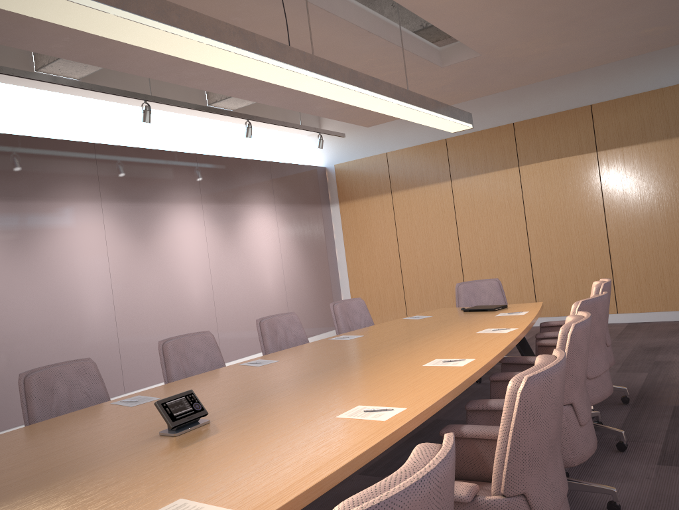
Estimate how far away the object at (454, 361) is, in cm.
310.9
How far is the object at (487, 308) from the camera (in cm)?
524.0
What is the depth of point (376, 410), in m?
2.312
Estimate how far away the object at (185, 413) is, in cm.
242.4
